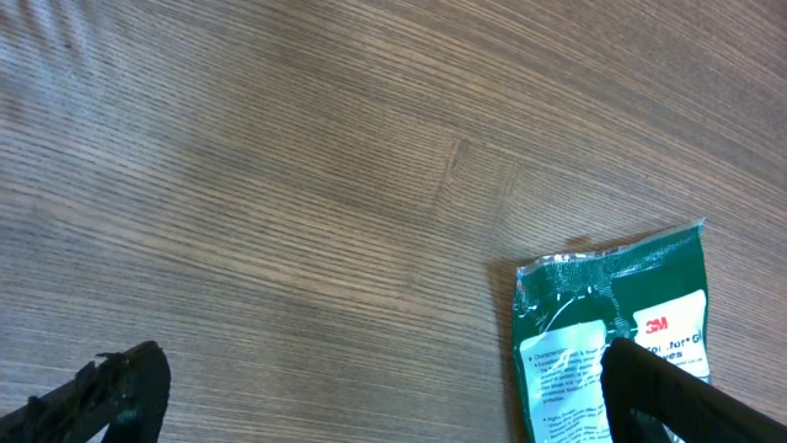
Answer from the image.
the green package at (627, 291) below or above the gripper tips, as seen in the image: Above.
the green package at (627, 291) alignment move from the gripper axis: Right by 5.3 inches, down by 2.5 inches.
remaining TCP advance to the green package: 4.6 inches.
